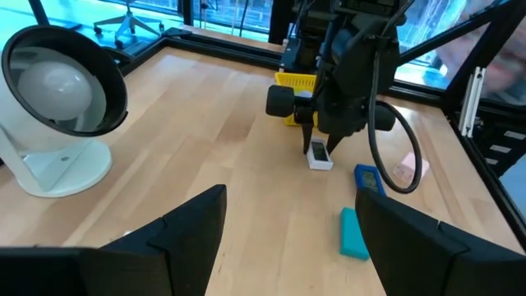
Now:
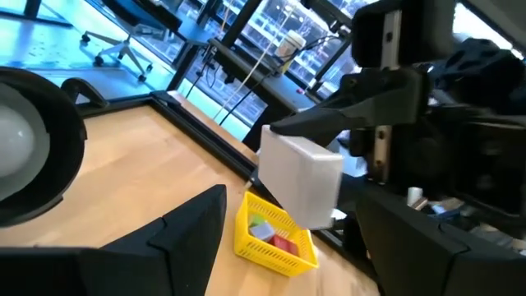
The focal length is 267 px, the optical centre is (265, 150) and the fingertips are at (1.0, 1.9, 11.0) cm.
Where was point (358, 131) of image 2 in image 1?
out of view
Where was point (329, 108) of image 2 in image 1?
out of view
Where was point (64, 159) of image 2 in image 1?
[116, 94]
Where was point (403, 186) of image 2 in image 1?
out of view
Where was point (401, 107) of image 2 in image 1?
out of view
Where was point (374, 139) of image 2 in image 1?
out of view
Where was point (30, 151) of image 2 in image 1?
[89, 89]
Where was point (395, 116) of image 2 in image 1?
out of view
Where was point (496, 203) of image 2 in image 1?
out of view
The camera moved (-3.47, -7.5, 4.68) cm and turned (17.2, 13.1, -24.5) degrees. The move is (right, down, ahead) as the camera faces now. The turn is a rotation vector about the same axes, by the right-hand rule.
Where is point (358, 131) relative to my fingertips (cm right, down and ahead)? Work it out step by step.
Same point in image 1: out of view, so can't triangulate
Depth by eye ≈ 19.5 cm
Right of the camera = (x - centre x) * depth / focal length = (358 - 265) * 19.5 / 267 = 6.8 cm
Down from the camera = (y - centre y) * depth / focal length = (131 - 150) * 19.5 / 267 = -1.4 cm
From the fingertips = (right, down, depth) - fingertips = (6.8, -1.4, 19.5) - (1.0, 1.9, 11.0) = (5.8, -3.3, 8.5) cm
Would the fingertips close on that exact spot? no
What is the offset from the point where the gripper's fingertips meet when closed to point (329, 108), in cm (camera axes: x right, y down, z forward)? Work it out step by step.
Same point in image 1: out of view, so can't triangulate
Depth by eye ≈ 16.5 cm
Right of the camera = (x - centre x) * depth / focal length = (329 - 265) * 16.5 / 267 = 4.0 cm
Down from the camera = (y - centre y) * depth / focal length = (108 - 150) * 16.5 / 267 = -2.6 cm
From the fingertips = (right, down, depth) - fingertips = (4.0, -2.6, 16.5) - (1.0, 1.9, 11.0) = (3.0, -4.5, 5.5) cm
Would the fingertips close on that exact spot? no
